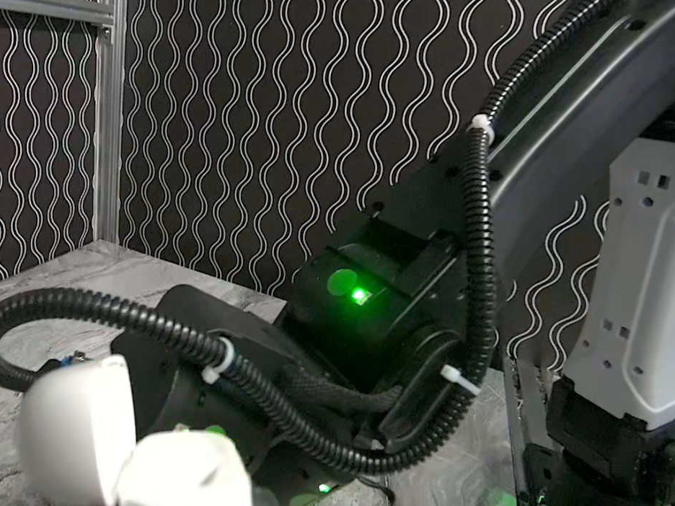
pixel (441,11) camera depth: 69.5 centimetres
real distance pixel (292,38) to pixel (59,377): 75.5 centimetres
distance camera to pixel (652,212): 37.1 centimetres
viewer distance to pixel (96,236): 90.1 centimetres
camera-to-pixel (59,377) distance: 6.9 centimetres
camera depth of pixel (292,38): 74.9 centimetres
